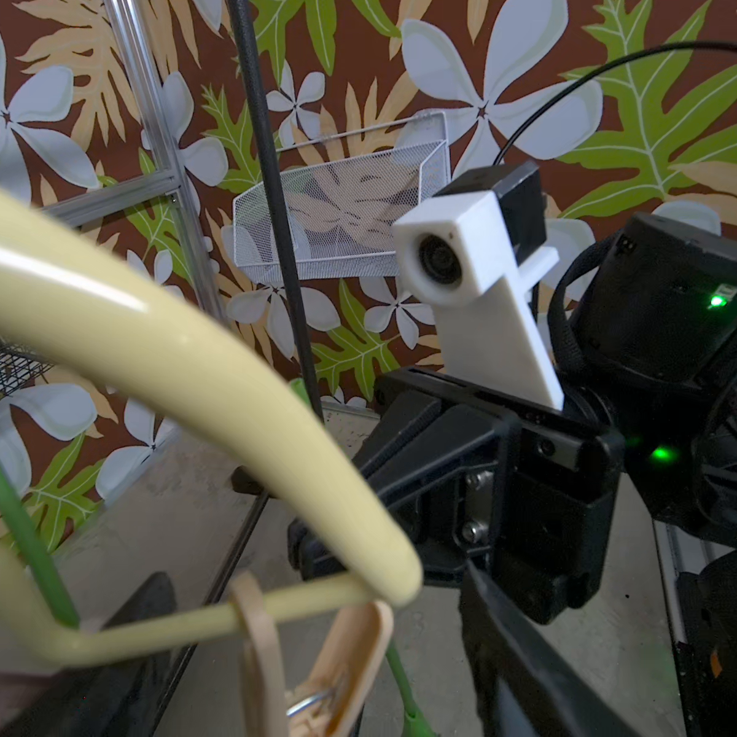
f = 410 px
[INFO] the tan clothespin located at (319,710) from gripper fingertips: 0.029 meters
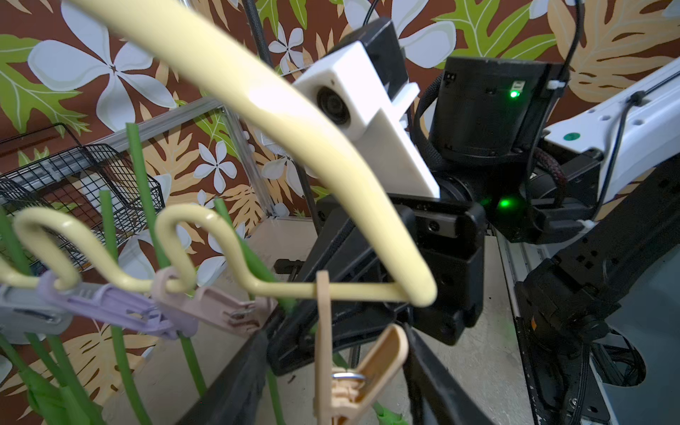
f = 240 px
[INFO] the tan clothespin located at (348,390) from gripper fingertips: 0.016 meters
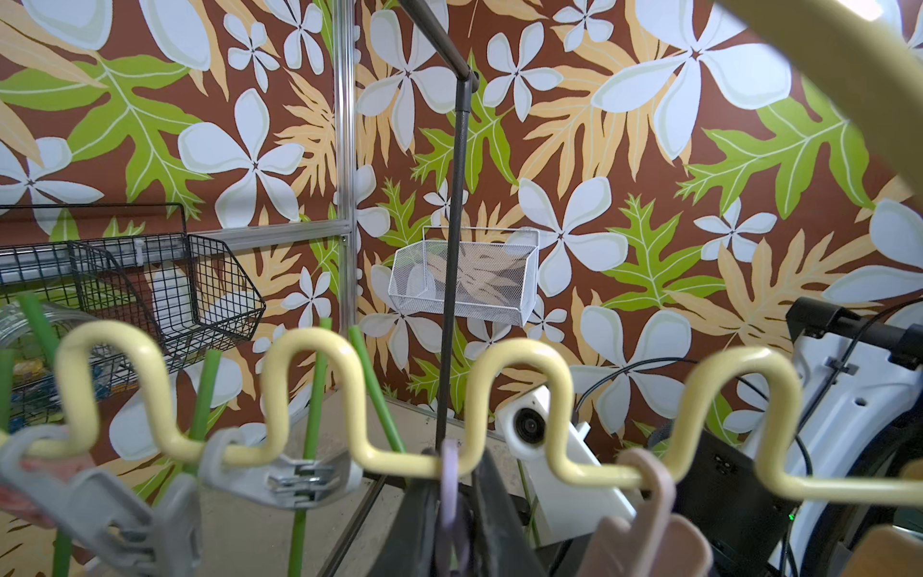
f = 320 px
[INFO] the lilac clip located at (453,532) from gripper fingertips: 0.022 meters
